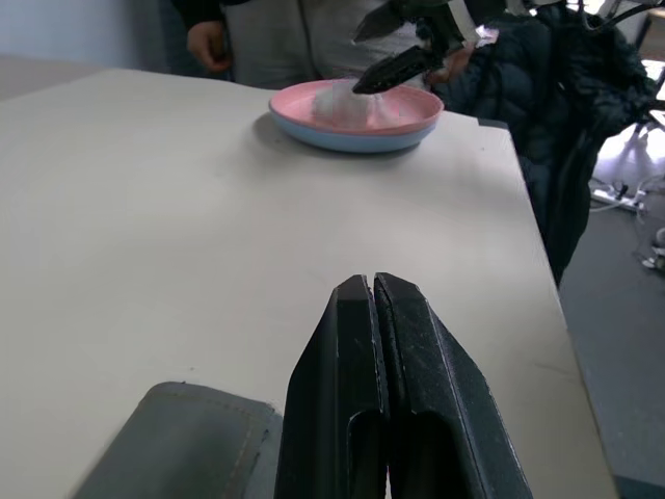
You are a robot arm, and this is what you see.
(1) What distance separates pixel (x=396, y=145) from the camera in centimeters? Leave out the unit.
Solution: 41.1
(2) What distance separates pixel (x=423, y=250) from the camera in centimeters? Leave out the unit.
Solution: 28.4
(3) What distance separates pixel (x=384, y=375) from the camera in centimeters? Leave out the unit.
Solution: 6.6
